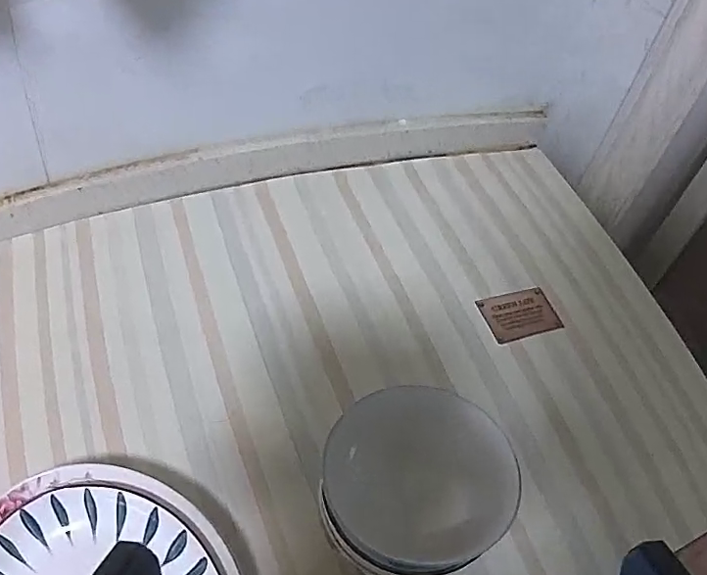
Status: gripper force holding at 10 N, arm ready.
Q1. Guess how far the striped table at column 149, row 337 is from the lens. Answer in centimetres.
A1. 46.7 cm

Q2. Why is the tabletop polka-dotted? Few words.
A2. It isn't; it's striped

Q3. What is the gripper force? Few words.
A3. 10 N

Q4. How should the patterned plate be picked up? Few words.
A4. Gently, by its rim

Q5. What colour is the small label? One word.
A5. Brown

